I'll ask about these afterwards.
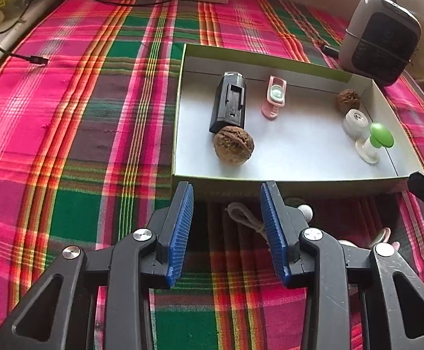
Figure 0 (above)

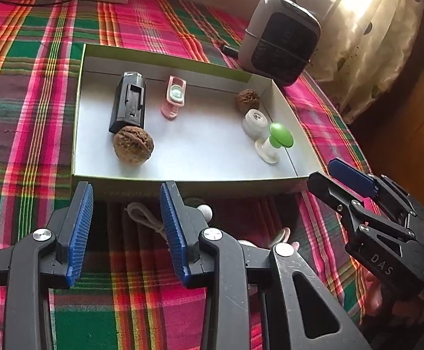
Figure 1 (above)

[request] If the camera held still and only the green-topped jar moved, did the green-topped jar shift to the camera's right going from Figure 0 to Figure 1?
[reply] no
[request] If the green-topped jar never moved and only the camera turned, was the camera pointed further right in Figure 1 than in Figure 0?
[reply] yes
